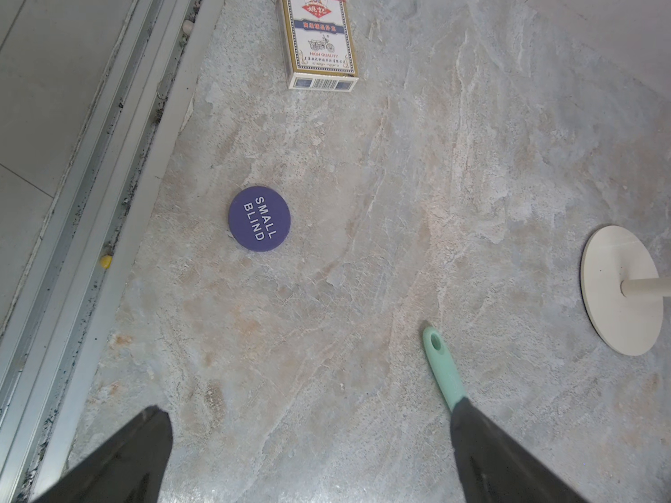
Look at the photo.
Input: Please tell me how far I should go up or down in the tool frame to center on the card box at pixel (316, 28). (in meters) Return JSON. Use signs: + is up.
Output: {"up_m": 0.13}
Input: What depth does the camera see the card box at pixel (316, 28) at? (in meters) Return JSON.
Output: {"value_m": 0.25}
